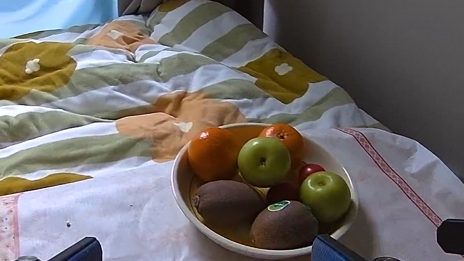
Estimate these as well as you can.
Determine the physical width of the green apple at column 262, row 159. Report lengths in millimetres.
roughly 55mm
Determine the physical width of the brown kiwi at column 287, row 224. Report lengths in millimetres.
roughly 62mm
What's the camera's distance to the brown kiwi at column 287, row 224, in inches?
roughly 12.7in
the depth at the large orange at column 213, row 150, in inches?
roughly 15.2in
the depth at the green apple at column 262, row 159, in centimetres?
roughly 36.2cm
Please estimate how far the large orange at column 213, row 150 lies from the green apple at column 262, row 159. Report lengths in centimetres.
roughly 5.5cm
